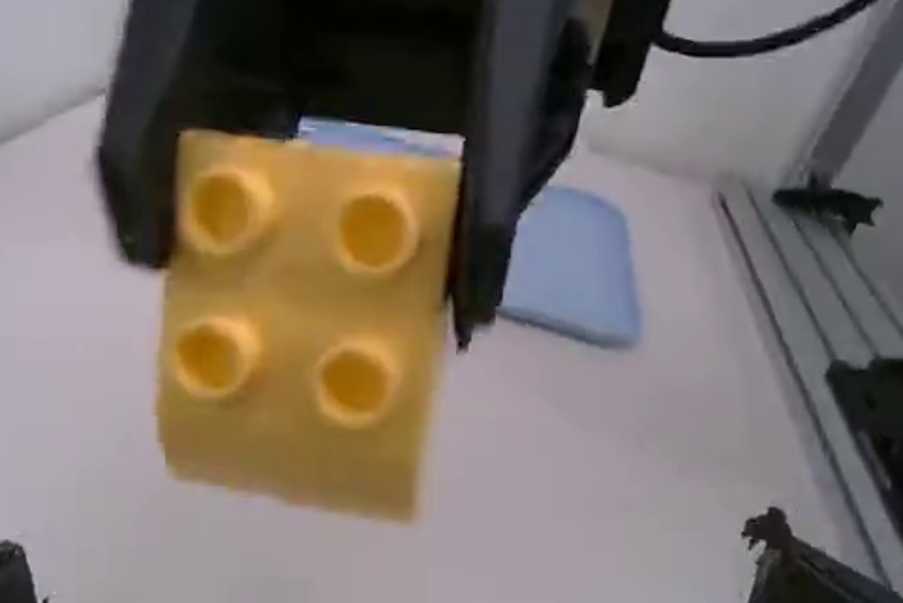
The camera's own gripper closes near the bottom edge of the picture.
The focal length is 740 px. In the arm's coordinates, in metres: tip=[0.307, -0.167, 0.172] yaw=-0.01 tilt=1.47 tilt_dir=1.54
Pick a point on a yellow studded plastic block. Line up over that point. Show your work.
Yellow studded plastic block: pixel (303, 348)
Where the gripper would land: (395, 579)
Offset right in the image ≈ -0.015 m
Offset up in the image ≈ 0.001 m
Image right, in the arm's axes = (cos(yaw), sin(yaw)) = (cos(-0.01), sin(-0.01)) = (1.000, -0.010)
Image up, in the arm's axes = (-sin(yaw), cos(yaw)) = (0.010, 1.000)
Move = offset right · image right + offset up · image up = -0.015 · (1.000, -0.010) + 0.001 · (0.010, 1.000) = (-0.015, 0.001) m
New position = tip + move = (0.307, -0.167) + (-0.015, 0.001) = (0.292, -0.166) m
Length of the move = √((-0.015)² + 0.001²) = 0.015 m
Lined up before the move (within 0.02 m)? 0.015 < 0.02, so yes
